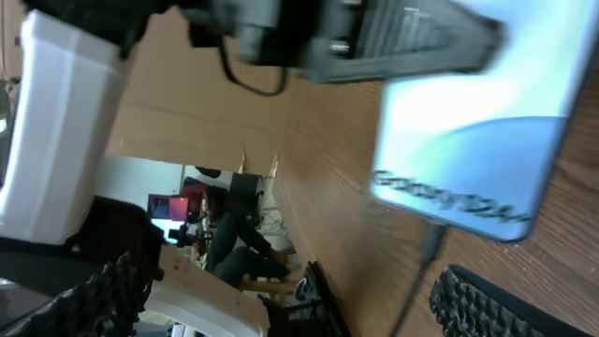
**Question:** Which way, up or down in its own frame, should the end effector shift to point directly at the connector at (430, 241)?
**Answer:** down

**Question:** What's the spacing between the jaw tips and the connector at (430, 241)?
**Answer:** 315 mm

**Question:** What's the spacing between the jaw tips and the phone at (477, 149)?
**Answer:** 65 mm

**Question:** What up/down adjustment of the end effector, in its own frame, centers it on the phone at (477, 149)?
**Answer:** 41 mm up

